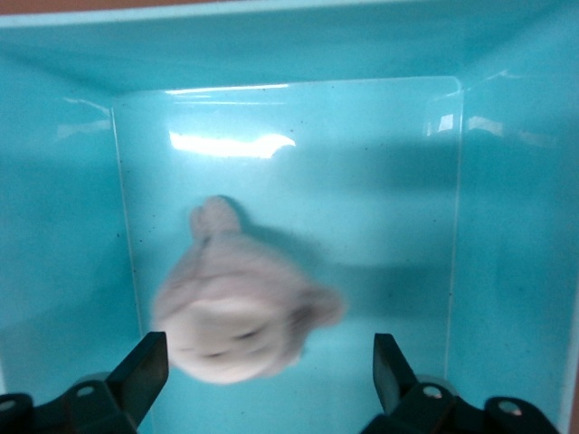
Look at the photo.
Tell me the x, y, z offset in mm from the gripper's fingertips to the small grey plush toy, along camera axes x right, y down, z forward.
-20, -12, 30

